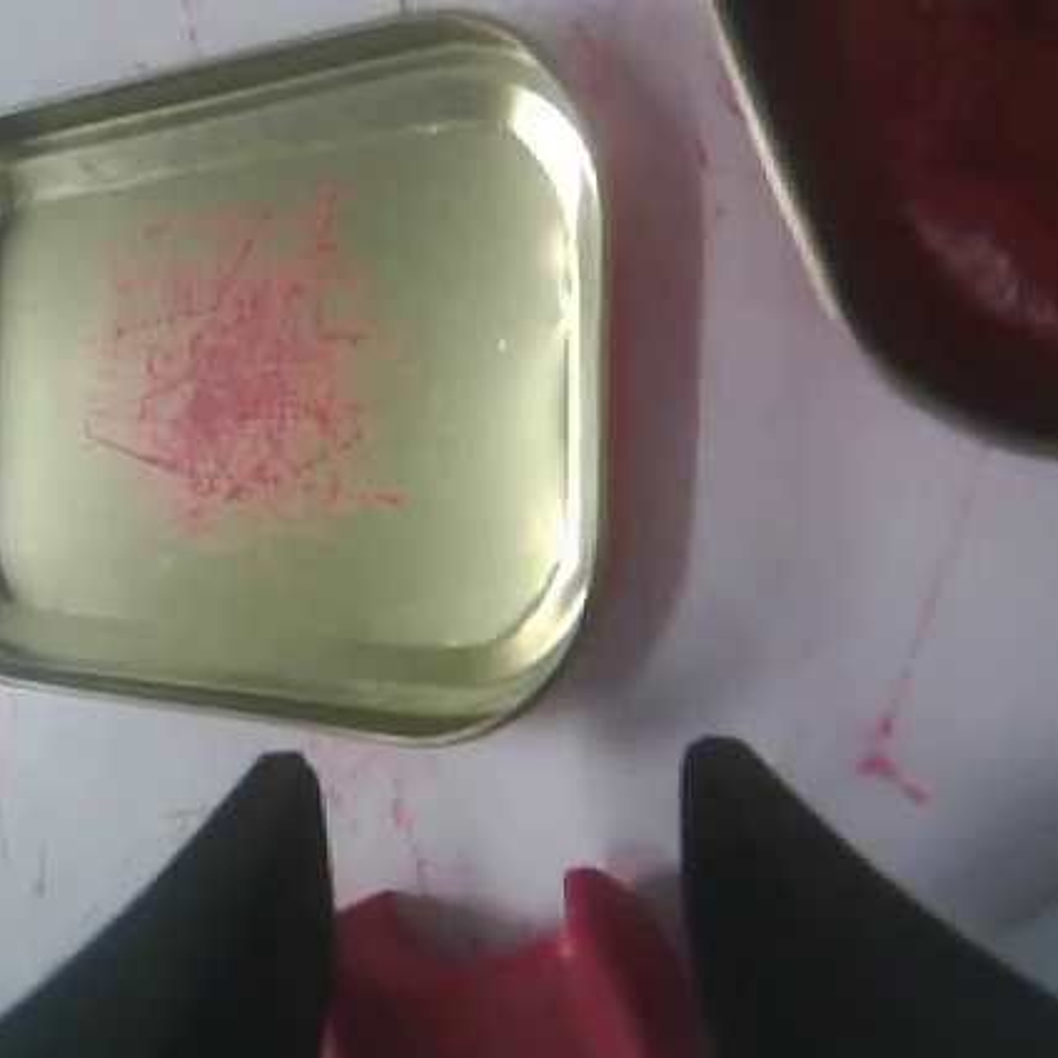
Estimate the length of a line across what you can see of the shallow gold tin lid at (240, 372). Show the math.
Physical span ≈ 9.4 cm
Opposite edges: (240, 58), (240, 712)
Span in the image = 712 - 58 = 654 px
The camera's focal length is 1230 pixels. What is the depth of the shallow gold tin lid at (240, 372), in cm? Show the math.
Distance = focal length · physical span / span in the image = 1230 · 9.4 / 654 = 17.7 cm
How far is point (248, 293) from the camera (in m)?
0.183
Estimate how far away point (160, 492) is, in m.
0.192
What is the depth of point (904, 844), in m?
0.132
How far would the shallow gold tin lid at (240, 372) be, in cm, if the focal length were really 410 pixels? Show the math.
Distance = focal length · physical span / span in the image = 410 · 9.4 / 654 = 5.9 cm
